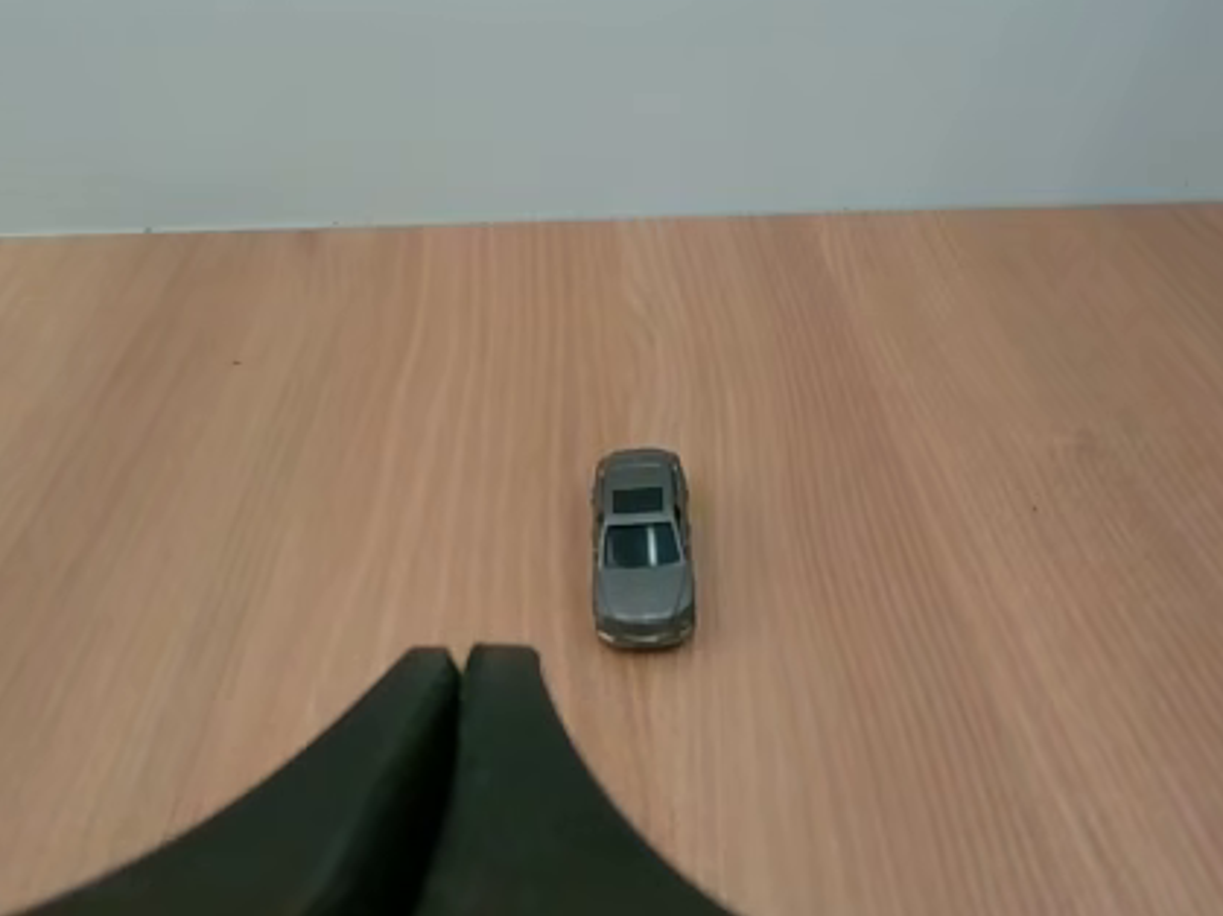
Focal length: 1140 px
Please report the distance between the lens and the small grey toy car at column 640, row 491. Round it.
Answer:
30cm
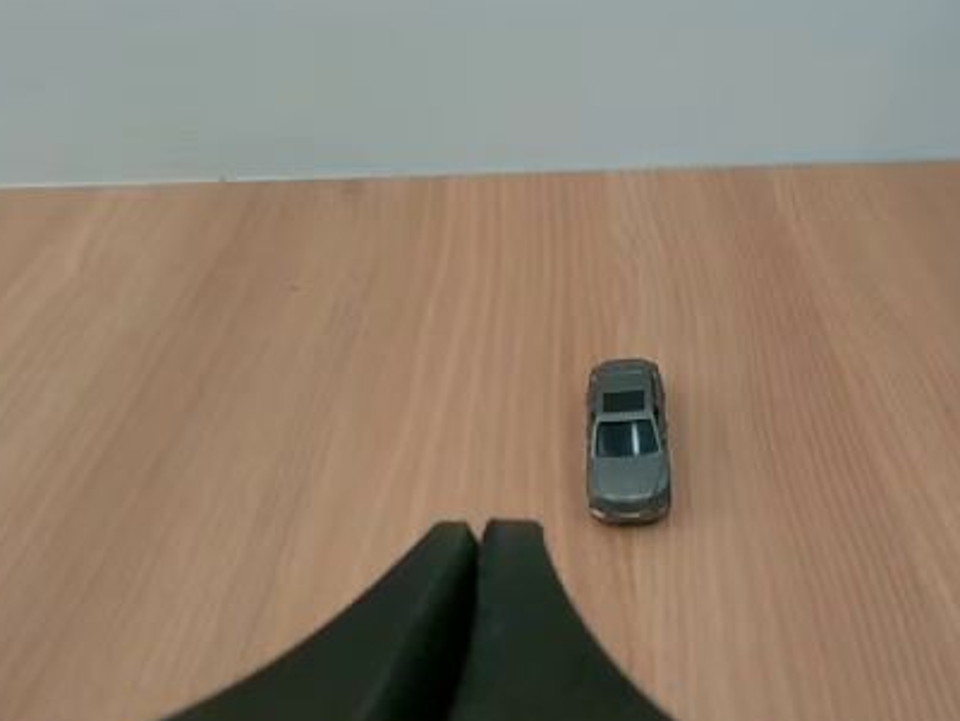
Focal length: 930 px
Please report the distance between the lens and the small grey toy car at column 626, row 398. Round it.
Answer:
30cm
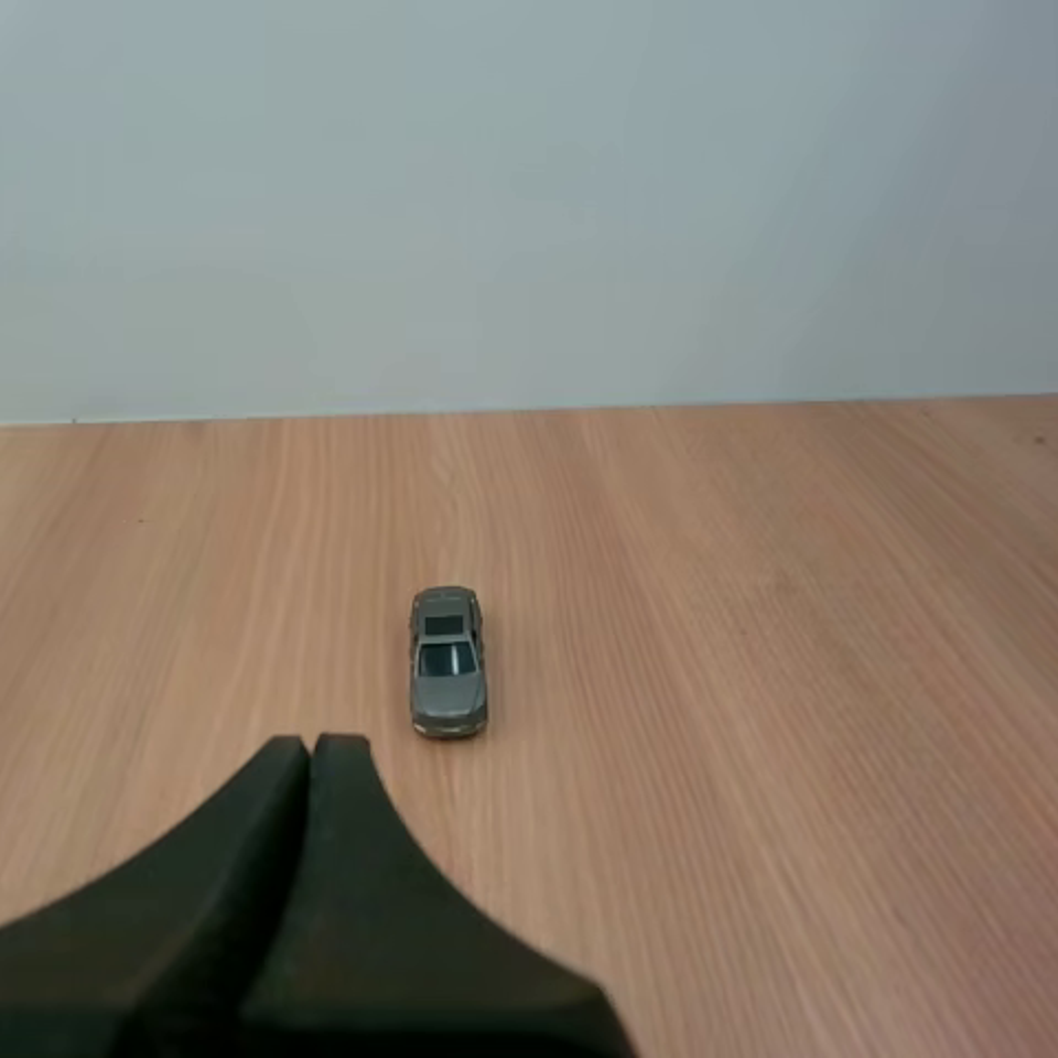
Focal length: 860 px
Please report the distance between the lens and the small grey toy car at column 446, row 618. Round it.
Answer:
30cm
